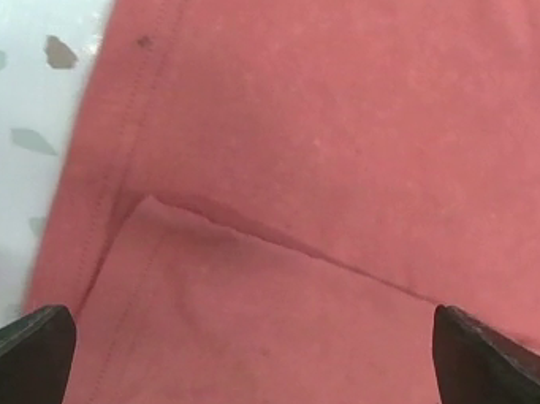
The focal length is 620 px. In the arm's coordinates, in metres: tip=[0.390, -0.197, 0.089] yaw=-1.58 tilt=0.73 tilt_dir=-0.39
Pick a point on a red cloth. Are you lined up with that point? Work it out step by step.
Red cloth: at (466, 68)
Where the gripper would land, going straight down: (190, 249)
Offset right in the picture ≈ 0.109 m
Offset up in the picture ≈ 0.065 m
Picture right, in the arm's axes = (cos(yaw), sin(yaw)) = (cos(-1.58), sin(-1.58)) = (-0.009, -1.000)
Picture up, in the arm's axes = (-sin(yaw), cos(yaw)) = (1.000, -0.009)
Move = offset right * picture right + offset up * picture up = 0.109 * (-0.009, -1.000) + 0.065 * (1.000, -0.009) = (0.064, -0.110) m
New position = tip + move = (0.390, -0.197) + (0.064, -0.110) = (0.454, -0.307) m
Length of the move = sqrt(0.064^2 + (-0.110)^2) = 0.127 m
Lined up (within 0.02 m)? 0.127 >= 0.02, so no
